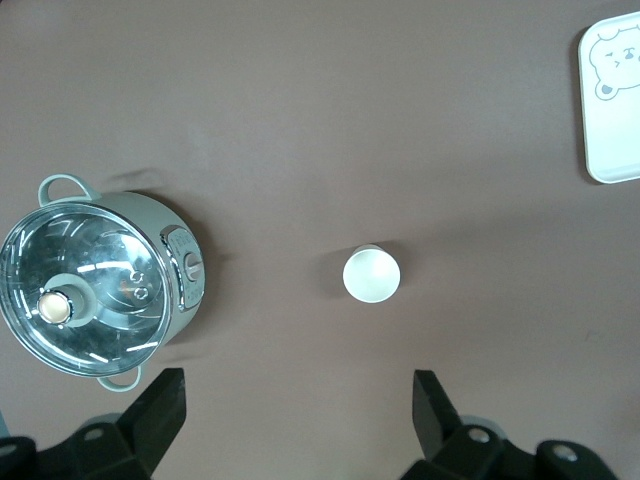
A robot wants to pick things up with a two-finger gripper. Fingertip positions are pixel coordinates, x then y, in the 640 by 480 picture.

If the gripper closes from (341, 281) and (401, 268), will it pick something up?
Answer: Yes

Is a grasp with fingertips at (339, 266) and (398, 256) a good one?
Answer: Yes

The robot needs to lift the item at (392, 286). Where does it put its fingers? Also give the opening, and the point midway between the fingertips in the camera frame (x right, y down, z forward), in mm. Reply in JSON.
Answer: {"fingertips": [[339, 276], [400, 263]], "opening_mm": 90, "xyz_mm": [68, 37, 560]}

